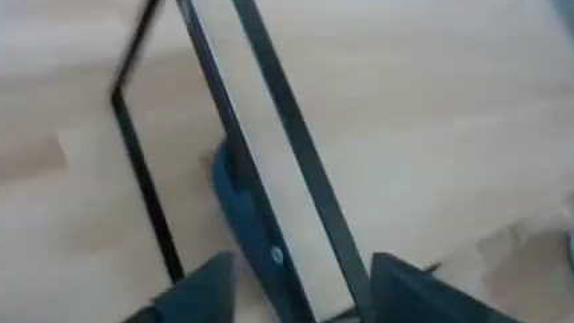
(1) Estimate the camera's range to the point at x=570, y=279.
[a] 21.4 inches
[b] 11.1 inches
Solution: a
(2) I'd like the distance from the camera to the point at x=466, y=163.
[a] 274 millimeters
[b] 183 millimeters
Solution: a
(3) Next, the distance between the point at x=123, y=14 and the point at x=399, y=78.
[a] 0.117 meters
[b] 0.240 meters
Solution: b
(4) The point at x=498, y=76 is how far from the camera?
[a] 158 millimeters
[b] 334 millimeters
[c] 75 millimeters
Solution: b
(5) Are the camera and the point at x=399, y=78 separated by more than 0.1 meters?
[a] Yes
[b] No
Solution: a
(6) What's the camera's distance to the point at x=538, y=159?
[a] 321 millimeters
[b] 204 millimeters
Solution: a
